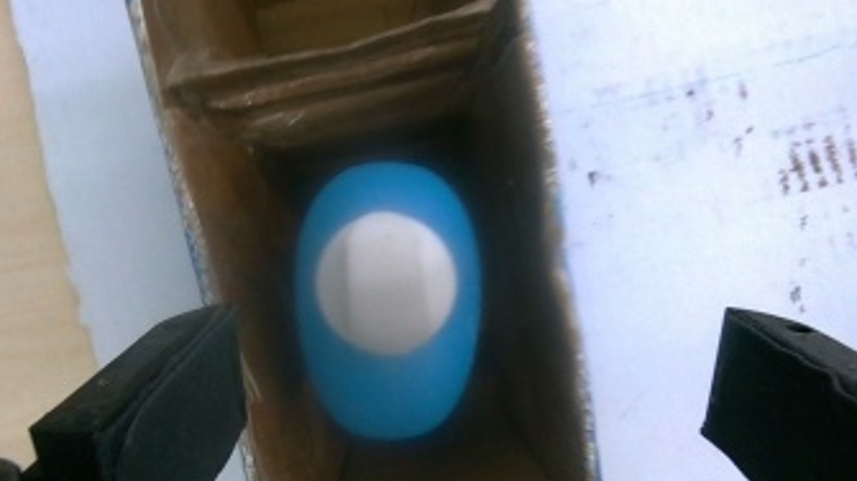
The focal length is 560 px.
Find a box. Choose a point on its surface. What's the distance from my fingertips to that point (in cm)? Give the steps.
Where the fingertips would meet: pixel (467, 329), depth ~ 11.4 cm
Box: pixel (315, 78), depth ~ 18.2 cm
Ahead = object depth - fingertip depth = 18.2 - 11.4 = 6.8 cm
Right of the fingertips ~ -4.4 cm
Down from the fingertips ~ -7.8 cm
Distance = sqrt(ahead**2 + right**2 + down**2) = sqrt(6.8**2 + (-4.4)**2 + (-7.8)**2) = 11.2 cm
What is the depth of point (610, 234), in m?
0.326
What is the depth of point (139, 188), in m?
0.320
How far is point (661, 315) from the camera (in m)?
0.331
